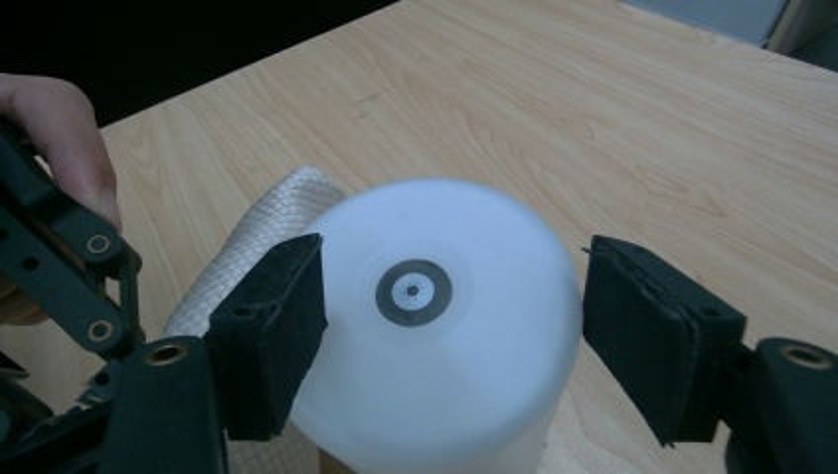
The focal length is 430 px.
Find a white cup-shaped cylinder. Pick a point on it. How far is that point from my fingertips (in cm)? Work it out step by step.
Where the fingertips would meet: pixel (451, 269), depth ≈ 11.2 cm
White cup-shaped cylinder: pixel (435, 380), depth ≈ 8.4 cm
Forward = object depth - fingertip depth = 8.4 - 11.2 = -2.8 cm
Right of the fingertips ≈ -0.5 cm
Down from the fingertips ≈ 2.0 cm
Distance = √(forward² + right² + down²) = √((-2.8)² + (-0.5)² + 2.0²) = 3.5 cm
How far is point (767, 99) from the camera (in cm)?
31.3
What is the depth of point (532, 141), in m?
0.317
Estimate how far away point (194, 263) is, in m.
0.283
